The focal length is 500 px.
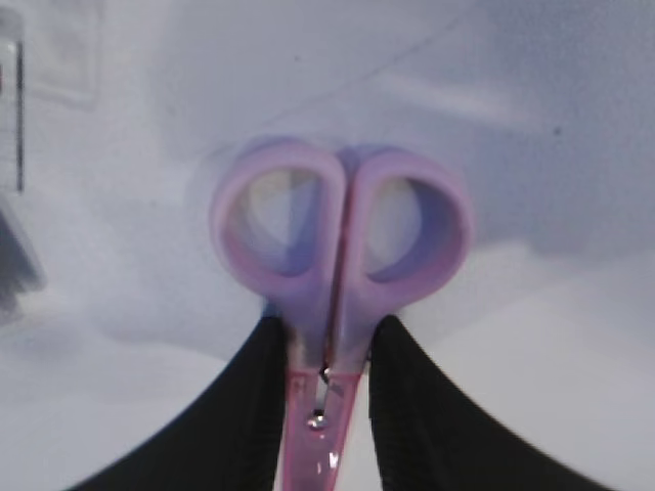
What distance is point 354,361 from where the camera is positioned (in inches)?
4.74

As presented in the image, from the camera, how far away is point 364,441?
140 millimetres

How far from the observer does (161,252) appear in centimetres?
10.8

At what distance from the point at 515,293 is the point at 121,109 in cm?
9.2

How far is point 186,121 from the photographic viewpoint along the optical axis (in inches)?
3.72

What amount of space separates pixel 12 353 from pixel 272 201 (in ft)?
0.247

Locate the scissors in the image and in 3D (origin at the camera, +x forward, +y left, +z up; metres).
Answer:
(343, 296), at (0.111, -0.003, -0.016)

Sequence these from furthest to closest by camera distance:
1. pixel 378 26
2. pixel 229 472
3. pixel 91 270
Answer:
1. pixel 91 270
2. pixel 378 26
3. pixel 229 472

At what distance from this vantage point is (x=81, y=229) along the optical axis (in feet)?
0.344

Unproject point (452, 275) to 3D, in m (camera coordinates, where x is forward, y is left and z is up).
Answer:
(0.110, -0.027, -0.011)

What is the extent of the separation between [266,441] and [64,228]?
59 millimetres

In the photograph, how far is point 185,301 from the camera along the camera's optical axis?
0.376 feet

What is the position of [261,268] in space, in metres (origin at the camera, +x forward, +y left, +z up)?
(0.109, 0.015, -0.009)

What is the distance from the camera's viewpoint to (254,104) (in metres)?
0.093

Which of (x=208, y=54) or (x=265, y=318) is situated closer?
(x=208, y=54)

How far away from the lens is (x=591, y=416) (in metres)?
0.138

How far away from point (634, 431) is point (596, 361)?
0.033 m
